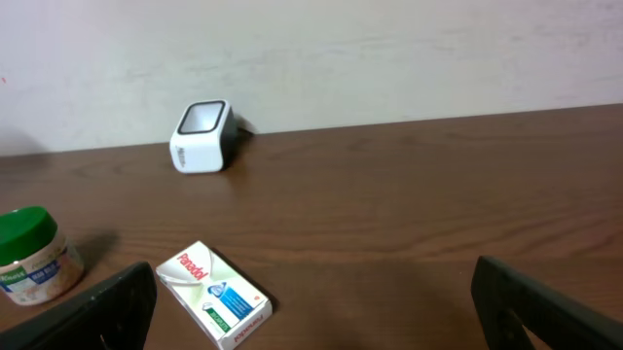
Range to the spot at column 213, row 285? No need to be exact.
28 centimetres

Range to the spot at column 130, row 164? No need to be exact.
59 centimetres

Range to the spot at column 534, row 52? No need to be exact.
50 centimetres

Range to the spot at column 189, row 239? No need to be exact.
38 centimetres

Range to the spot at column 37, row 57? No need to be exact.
60 centimetres

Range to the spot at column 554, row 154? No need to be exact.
43 centimetres

